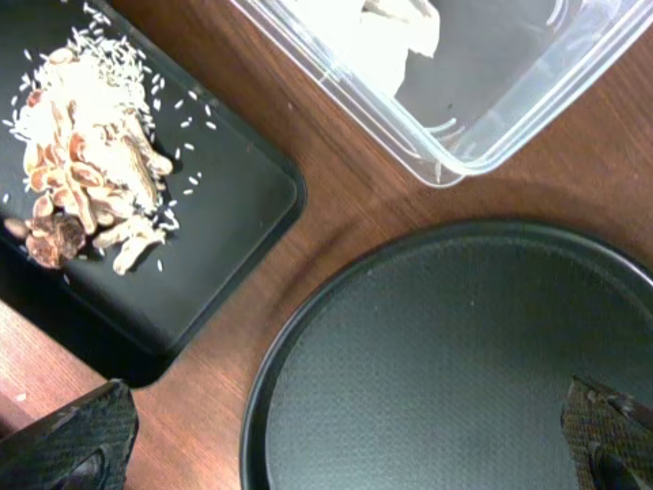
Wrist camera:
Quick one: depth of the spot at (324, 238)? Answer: About 0.32 m.
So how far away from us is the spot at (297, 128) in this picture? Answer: I'd estimate 0.31 m.
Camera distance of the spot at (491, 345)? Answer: About 0.33 m.
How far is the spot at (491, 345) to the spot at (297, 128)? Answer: 0.21 m or so.
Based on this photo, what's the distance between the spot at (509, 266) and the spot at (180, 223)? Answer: Approximately 0.24 m.
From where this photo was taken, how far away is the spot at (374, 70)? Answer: It's 0.29 m away.
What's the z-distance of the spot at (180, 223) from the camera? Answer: I'd say 0.32 m.
